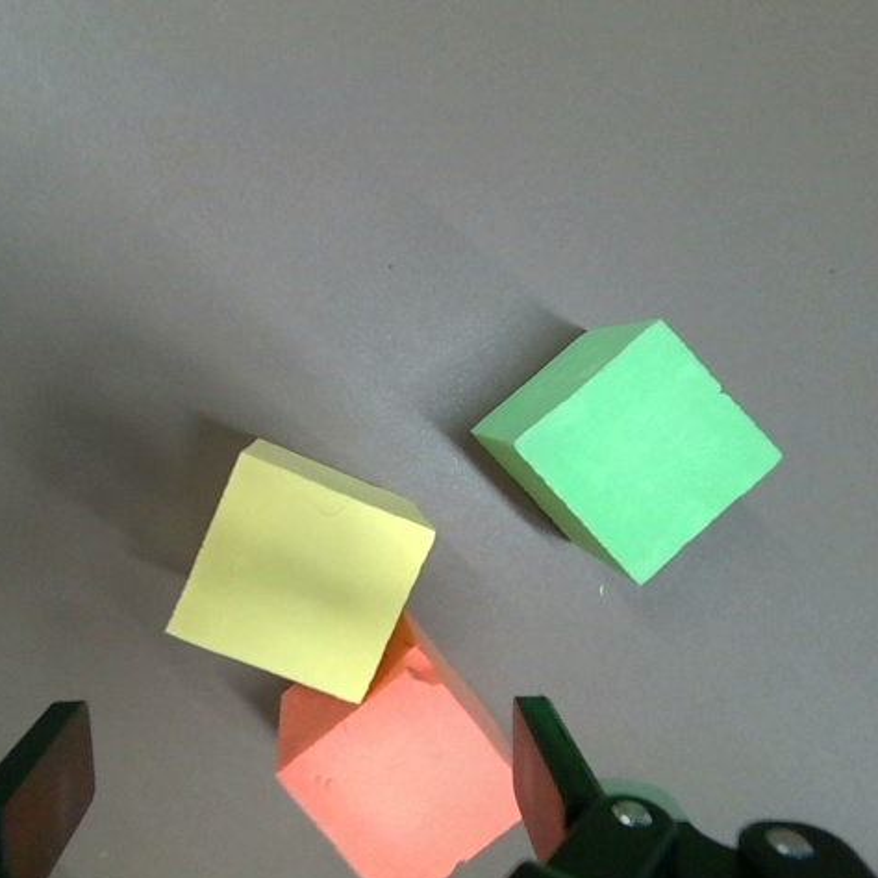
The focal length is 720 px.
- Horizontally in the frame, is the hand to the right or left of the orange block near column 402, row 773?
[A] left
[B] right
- A
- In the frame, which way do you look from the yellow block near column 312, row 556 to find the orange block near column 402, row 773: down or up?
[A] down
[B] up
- A
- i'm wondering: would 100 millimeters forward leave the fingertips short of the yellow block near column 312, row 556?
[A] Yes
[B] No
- B
